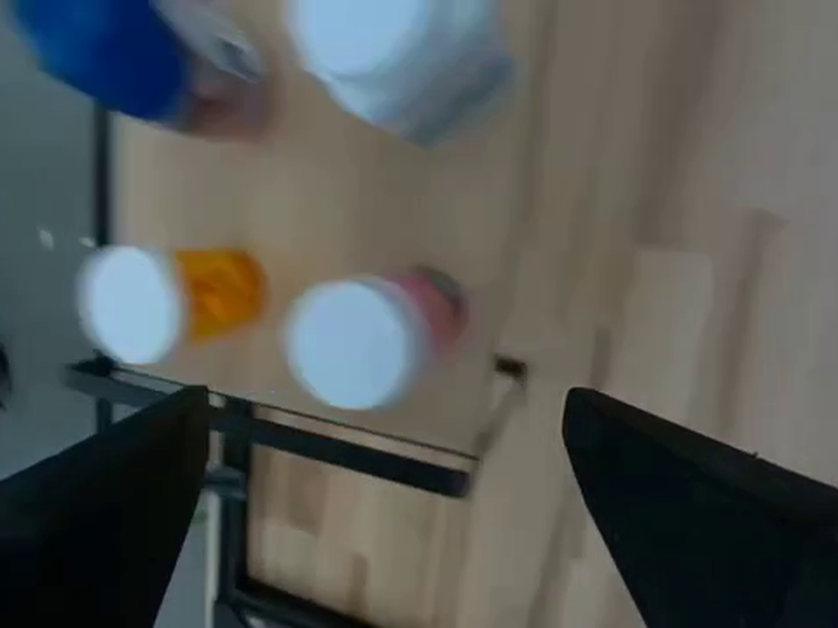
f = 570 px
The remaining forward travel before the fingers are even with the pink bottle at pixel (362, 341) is 6 centimeters.
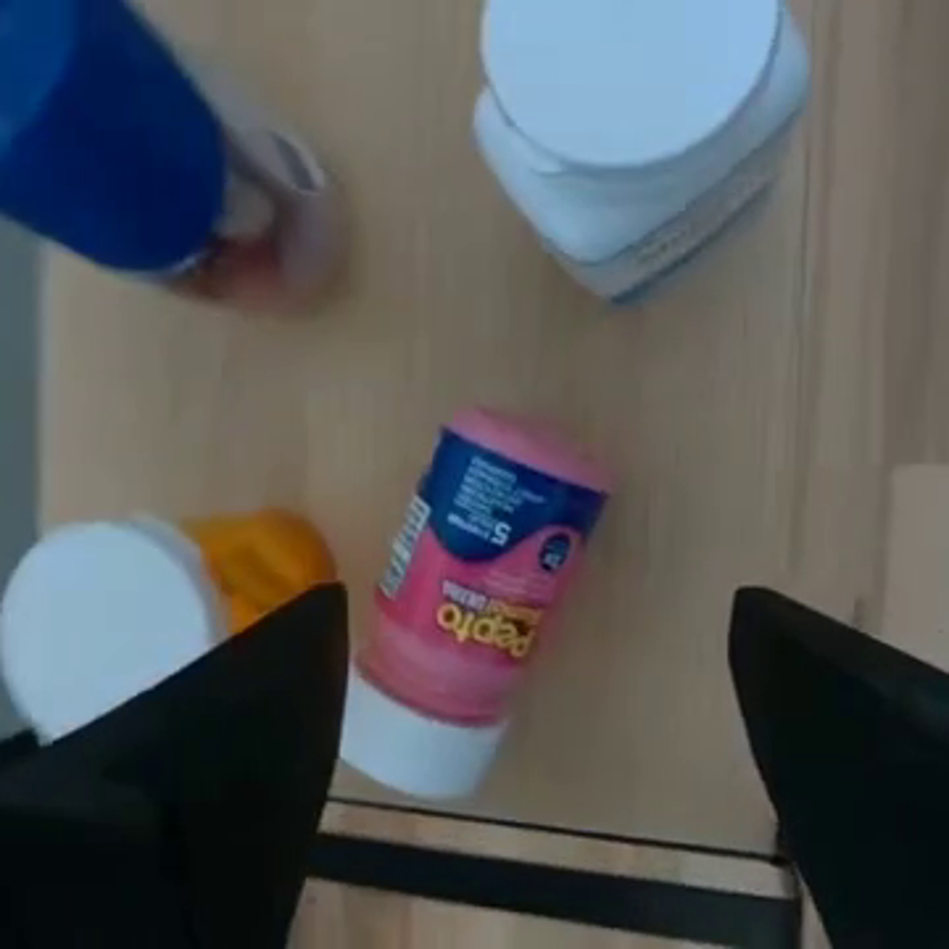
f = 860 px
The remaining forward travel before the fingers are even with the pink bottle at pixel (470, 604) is 5 centimeters.
